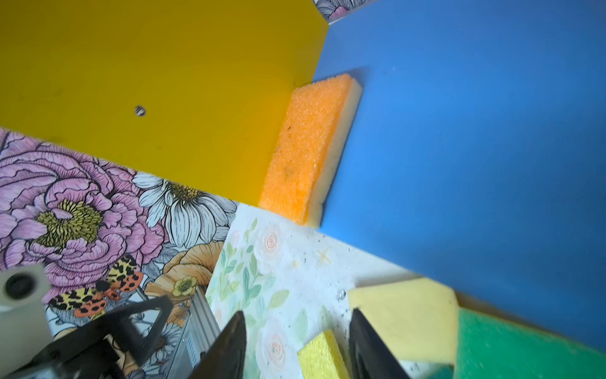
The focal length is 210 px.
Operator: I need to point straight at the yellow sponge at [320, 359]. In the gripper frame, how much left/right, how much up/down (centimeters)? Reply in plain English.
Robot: Move the gripper 3.3 cm to the right and 20.6 cm down.
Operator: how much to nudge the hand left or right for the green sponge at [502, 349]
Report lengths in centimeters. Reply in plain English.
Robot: Around 16.2 cm to the right.
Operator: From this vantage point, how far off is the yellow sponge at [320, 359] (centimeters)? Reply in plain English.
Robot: Looks like 27.3 cm.
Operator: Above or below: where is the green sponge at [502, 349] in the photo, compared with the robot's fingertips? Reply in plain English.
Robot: In the photo, the green sponge at [502, 349] is below the robot's fingertips.
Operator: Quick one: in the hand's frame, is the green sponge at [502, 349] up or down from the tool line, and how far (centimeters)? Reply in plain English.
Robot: Approximately 8.3 cm down.
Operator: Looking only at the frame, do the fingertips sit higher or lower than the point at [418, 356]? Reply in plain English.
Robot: In the frame, the fingertips appear higher than the point at [418, 356].
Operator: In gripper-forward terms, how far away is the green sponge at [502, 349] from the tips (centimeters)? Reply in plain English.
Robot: Roughly 3.5 cm.
